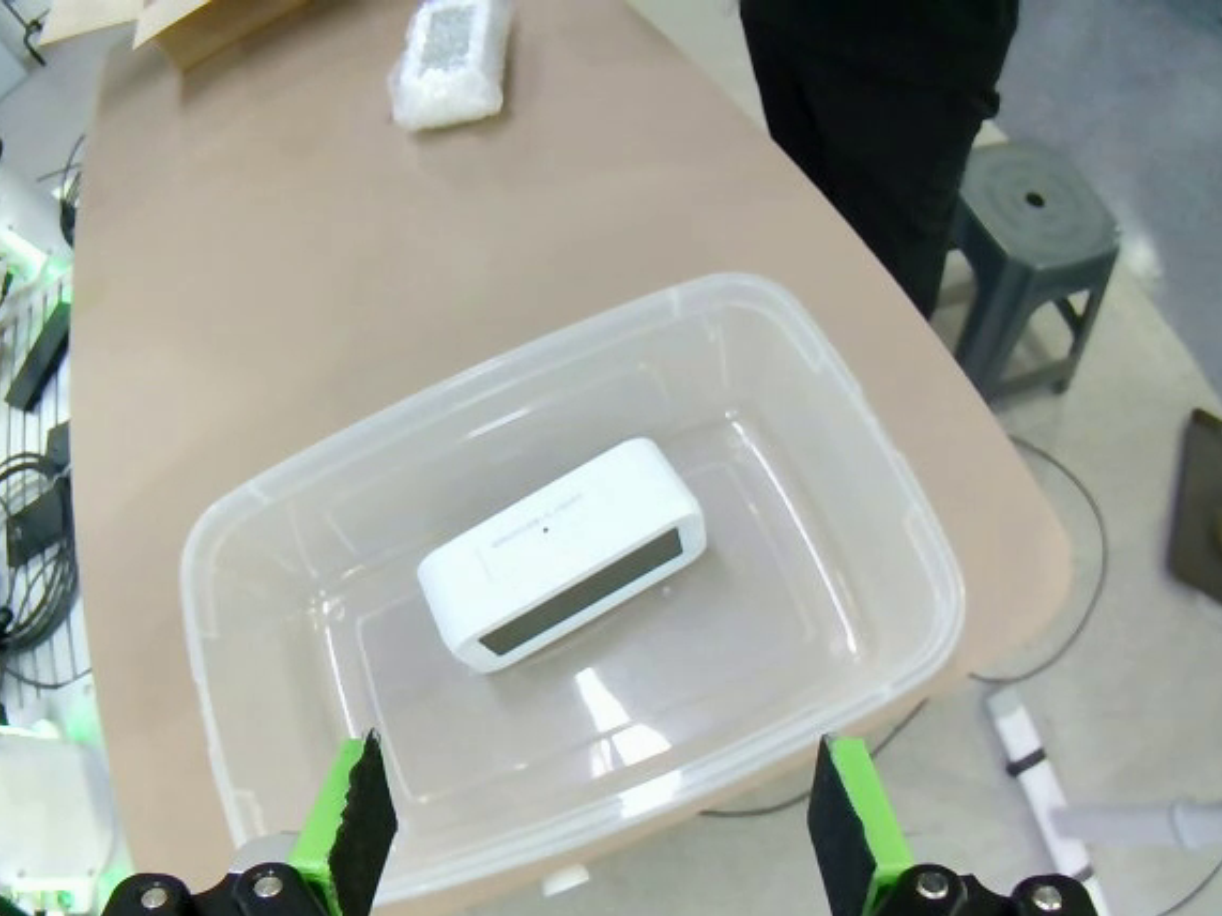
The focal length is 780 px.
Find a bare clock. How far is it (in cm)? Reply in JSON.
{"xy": [561, 553], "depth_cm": 35.1}
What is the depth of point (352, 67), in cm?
65.2
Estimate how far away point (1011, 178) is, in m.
1.011
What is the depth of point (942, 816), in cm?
110.4
